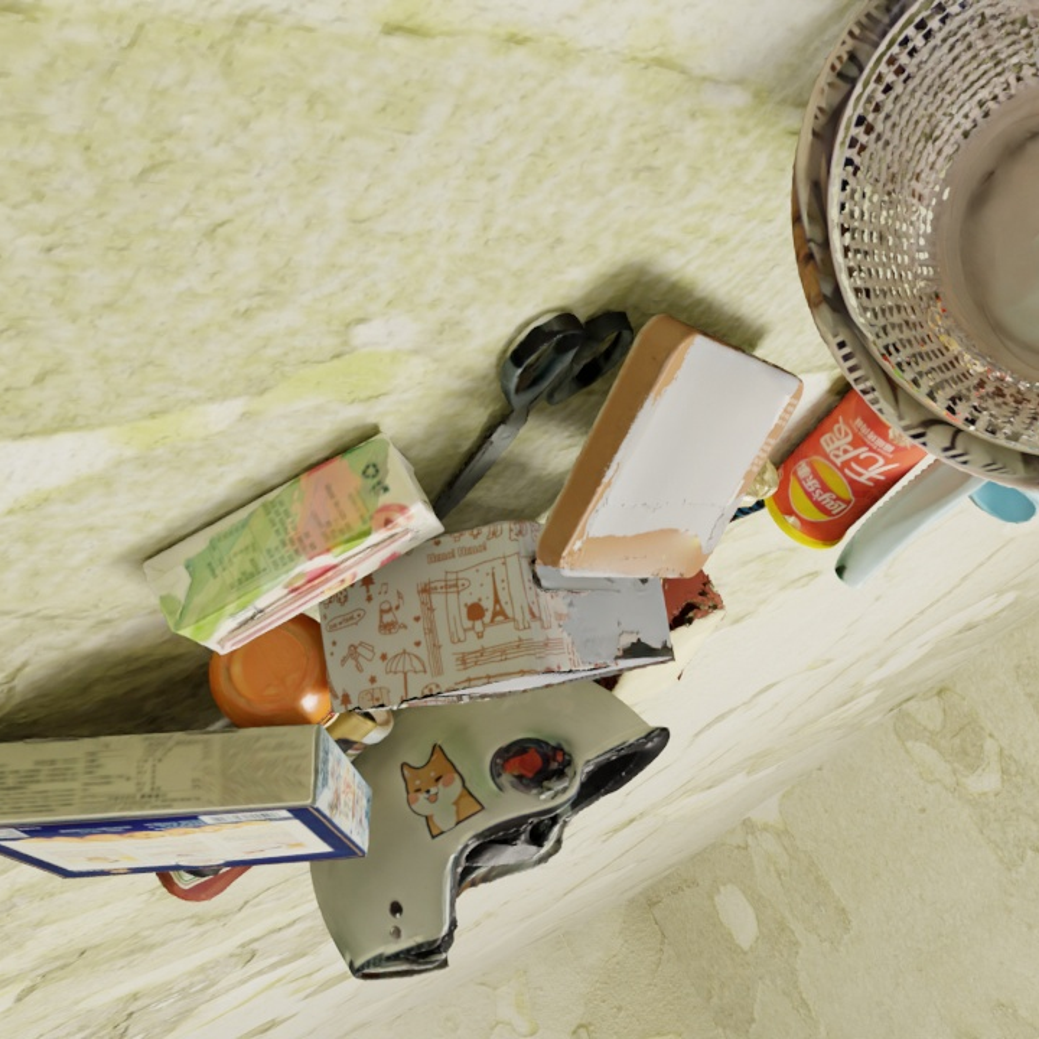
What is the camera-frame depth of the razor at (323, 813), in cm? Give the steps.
Edge pixels: (159, 878), (389, 722)
Actual size across the line of sight ≈ 17.4 cm
Size in pixels = sqrt((389 - 159)^2 + (878 - 722)^2) = 278 px
Focal length ≈ 1320 px
Distance from the camera = focal length * actual size / size in pixels = 1320 * 17.4 / 278 = 82.6 cm
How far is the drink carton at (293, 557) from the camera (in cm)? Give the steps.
Edge pixels: (165, 620), (416, 480)
Actual size across the line of sight ≈ 13.1 cm
Size in pixels = sqrt((416 - 165)^2 + (620 - 480)^2) = 287 px
Distance from the camera = focal length * actual size / size in pixels = 1320 * 13.1 / 287 = 60.3 cm
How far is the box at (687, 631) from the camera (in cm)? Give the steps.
Edge pixels: (708, 575), (625, 702)
Actual size across the line of sight ≈ 11.7 cm
Size in pixels = sqrt((708 - 625)^2 + (702 - 575)^2) = 152 px
Distance from the camera = focal length * actual size / size in pixels = 1320 * 11.7 / 152 = 101.6 cm
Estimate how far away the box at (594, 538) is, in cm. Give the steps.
Edge pixels: (368, 713), (775, 364)
Actual size across the line of sight ≈ 28.2 cm
Size in pixels = sqrt((775 - 368)^2 + (713 - 364)^2) = 536 px
Distance from the camera = focal length * actual size / size in pixels = 1320 * 28.2 / 536 = 69.4 cm
